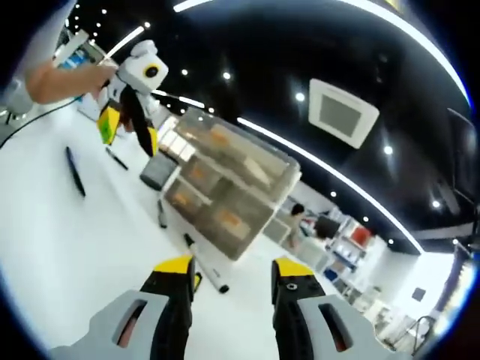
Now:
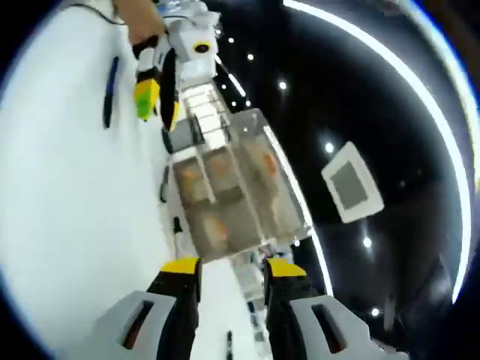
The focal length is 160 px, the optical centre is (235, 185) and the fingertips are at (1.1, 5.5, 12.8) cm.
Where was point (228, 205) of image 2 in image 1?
[225, 196]
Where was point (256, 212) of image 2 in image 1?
[248, 186]
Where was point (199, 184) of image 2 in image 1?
[192, 197]
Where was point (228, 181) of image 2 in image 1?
[212, 179]
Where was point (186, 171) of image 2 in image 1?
[177, 194]
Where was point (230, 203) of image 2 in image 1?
[225, 193]
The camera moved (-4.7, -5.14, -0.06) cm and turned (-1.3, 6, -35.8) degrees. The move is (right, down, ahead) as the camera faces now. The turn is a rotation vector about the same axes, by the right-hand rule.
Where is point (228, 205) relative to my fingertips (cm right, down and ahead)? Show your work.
Match in image 1: (225, 196)
Lens distortion: small
Corrected for the turn = (225, 196) rotated by (1.3, -6, 35.8) degrees = (206, 180)
Parallax in y = 180 - 205 = -25 px
Pixels from centre = 180 - 185 = -5 px
Depth = (focal length × move down - pixels from centre × move ahead) / parallax = (160 × (-5.14) - (-5) × (-0.06)) / (-25) = (-822.4 - 0.3) / (-25) = -822.7 / (-25) = 32.9 cm
Right of the camera = (x - centre x) × depth / focal length = (228 - 235) × 32.9 / 160 = -1.4 cm
Down from the camera = (y - centre y) × depth / focal length = (205 - 185) × 32.9 / 160 = 4.1 cm
From the fingertips = (right, down, depth) - fingertips = (-1.4, 4.1, 32.9) - (1.1, 5.5, 12.8) = (-2.5, -1.4, 20.1) cm
Between the fingers? no
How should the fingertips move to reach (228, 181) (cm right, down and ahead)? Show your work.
Match in image 1: (212, 179)
Lens distortion: small
Corrected for the turn = (212, 179) rotated by (1.3, -6, 35.8) degrees = (205, 158)
Parallax in x = 205 - 228 = -23 px
Pixels from centre = 205 - 235 = -30 px
Depth = (focal length × move right - pixels from centre × move ahead) / parallax = (160 × (-4.7) - (-30) × (-0.06)) / (-23) = (-752 - 1.8) / (-23) = -753.8 / (-23) = 32.8 cm
Right of the camera = (x - centre x) × depth / focal length = (228 - 235) × 32.8 / 160 = -1.4 cm
Down from the camera = (y - centre y) × depth / focal length = (181 - 185) × 32.8 / 160 = -0.8 cm
From the fingertips = (right, down, depth) - fingertips = (-1.4, -0.8, 32.8) - (1.1, 5.5, 12.8) = (-2.5, -6.3, 20.0) cm
Between the fingers? no
